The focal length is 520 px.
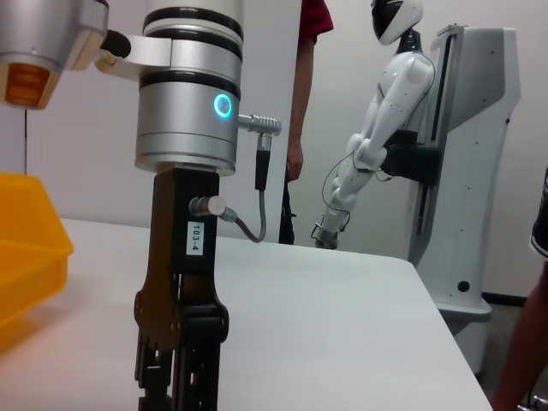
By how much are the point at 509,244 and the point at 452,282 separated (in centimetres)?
83.7

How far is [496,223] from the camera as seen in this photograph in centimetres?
255.4

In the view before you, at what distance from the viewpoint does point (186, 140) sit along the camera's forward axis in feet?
0.86

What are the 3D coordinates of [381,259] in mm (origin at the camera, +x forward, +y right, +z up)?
(746, 161, -73)

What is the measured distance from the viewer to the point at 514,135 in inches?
96.93

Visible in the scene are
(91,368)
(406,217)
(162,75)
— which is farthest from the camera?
(406,217)

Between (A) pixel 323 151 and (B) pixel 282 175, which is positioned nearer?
(B) pixel 282 175

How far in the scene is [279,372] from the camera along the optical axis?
40.5cm

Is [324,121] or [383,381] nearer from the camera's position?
[383,381]

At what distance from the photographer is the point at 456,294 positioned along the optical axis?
190.8 centimetres

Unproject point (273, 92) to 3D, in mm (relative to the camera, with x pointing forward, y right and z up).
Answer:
(759, 7, 167)

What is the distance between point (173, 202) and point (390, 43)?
6.065ft

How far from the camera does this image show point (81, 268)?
23.36 inches

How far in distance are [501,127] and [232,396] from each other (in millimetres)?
1670

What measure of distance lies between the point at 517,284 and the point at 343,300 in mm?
2353

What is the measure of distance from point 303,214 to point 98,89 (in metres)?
1.87

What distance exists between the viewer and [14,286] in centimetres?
38.4

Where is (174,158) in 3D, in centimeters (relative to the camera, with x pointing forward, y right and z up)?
(26.0, -4.7, 2.4)

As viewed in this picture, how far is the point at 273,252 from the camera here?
725 mm

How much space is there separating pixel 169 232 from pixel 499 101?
175.7cm

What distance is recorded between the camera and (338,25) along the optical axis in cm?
240.0

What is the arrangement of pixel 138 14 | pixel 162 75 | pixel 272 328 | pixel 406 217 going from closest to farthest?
pixel 162 75 < pixel 272 328 < pixel 138 14 < pixel 406 217

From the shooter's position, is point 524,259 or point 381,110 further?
point 524,259
